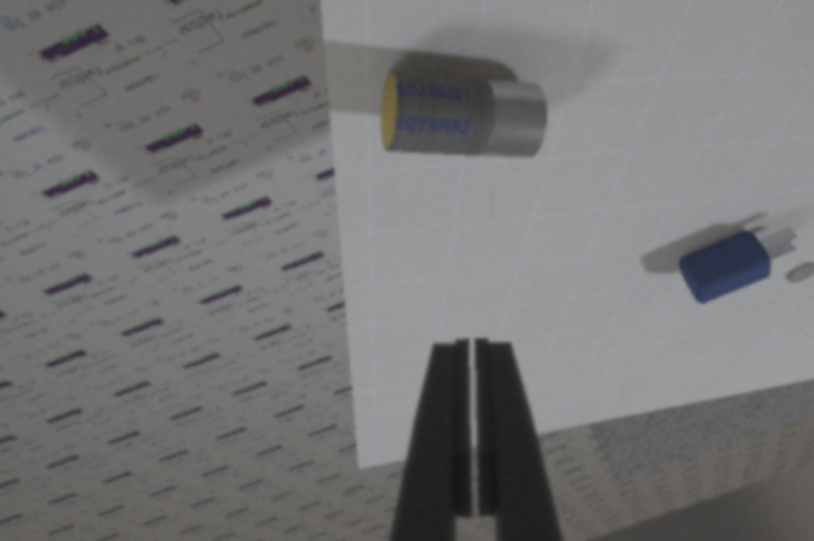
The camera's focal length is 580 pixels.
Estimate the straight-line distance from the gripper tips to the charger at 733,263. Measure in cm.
24.0 cm.
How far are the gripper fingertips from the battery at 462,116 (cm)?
9.6 cm.
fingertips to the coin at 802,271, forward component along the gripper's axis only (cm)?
22.0 cm.
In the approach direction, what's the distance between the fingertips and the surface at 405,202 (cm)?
13.3 cm.
